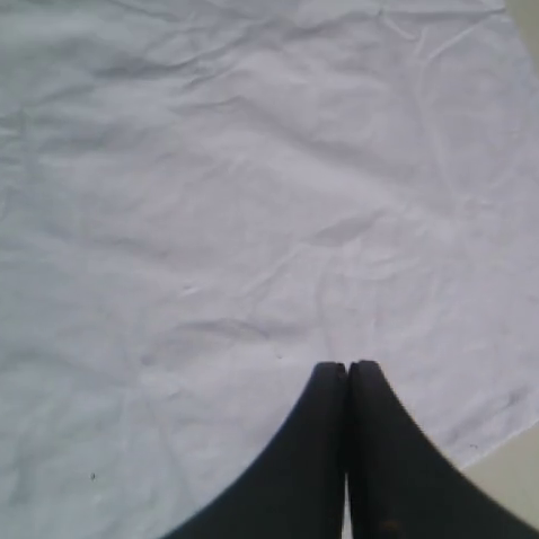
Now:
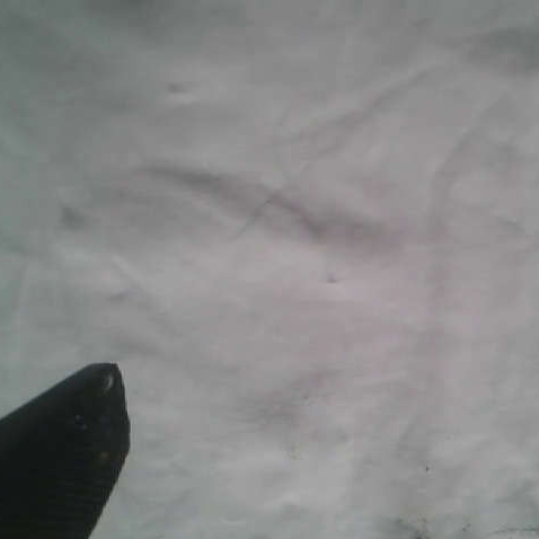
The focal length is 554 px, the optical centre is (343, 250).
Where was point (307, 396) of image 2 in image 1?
hidden
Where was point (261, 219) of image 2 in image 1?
[244, 340]
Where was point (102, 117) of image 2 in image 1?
[161, 312]
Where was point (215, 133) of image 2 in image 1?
[215, 305]
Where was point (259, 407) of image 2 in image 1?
[263, 438]
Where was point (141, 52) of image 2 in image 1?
[176, 279]
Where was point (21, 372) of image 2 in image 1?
[136, 454]
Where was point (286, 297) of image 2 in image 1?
[264, 375]
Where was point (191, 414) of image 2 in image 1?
[229, 452]
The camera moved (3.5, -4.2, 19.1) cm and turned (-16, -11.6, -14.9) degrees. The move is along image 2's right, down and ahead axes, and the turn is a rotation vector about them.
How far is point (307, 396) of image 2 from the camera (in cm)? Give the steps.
In image 1: hidden, so can't triangulate
Depth by eye ≈ 18.3 cm
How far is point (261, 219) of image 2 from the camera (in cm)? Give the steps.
In image 1: (244, 340)
Lens distortion: small
Without the rotation = (244, 340) rotated by (16, 11.6, 14.9) degrees = (357, 172)
Disparity in x = 357 - 261 = 96 px
Pixels from centre = 357 - 343 = 14 px
Depth = (focal length · move right - pixels from centre · move ahead) / disparity = (554 · 3.5 - 14 · 19.1) / 96 = (1939 - 267.4) / 96 = 1671.6 / 96 = 17.4 cm
